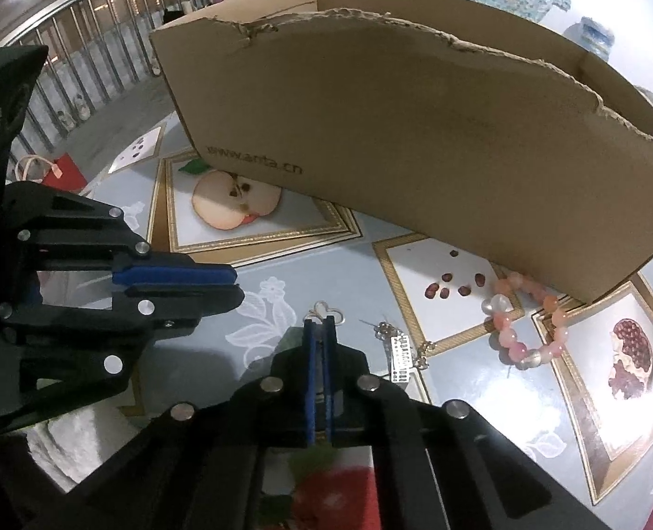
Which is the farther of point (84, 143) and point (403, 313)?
point (84, 143)

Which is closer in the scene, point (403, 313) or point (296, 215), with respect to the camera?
point (403, 313)

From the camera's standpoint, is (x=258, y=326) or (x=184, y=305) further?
(x=258, y=326)

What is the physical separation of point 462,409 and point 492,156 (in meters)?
0.091

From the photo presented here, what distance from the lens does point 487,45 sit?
18.4 cm

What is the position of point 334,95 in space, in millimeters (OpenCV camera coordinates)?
(4, -70, 104)

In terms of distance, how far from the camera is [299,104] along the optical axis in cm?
11.5

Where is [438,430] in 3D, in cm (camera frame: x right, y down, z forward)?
(3.2, 4.7, 6.7)

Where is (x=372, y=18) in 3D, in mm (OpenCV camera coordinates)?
(16, -81, 68)

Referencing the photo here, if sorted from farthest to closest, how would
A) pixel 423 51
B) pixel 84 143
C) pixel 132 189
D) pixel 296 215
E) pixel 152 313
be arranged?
1. pixel 84 143
2. pixel 132 189
3. pixel 296 215
4. pixel 152 313
5. pixel 423 51

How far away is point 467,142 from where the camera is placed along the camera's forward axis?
0.095 metres

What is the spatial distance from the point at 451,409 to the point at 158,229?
0.625 feet

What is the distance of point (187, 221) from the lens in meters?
0.170

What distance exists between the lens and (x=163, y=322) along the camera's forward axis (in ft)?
0.331

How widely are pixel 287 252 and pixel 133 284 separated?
0.267 ft

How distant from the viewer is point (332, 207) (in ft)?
0.552

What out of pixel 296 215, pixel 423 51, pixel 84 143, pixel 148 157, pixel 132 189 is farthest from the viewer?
pixel 84 143

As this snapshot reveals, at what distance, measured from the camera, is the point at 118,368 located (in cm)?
7.2

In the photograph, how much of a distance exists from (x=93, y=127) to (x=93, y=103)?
1.122 feet

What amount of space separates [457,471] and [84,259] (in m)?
0.158

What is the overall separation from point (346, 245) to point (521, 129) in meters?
0.105

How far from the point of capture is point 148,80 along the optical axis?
5.258 feet

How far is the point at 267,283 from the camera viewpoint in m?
0.145
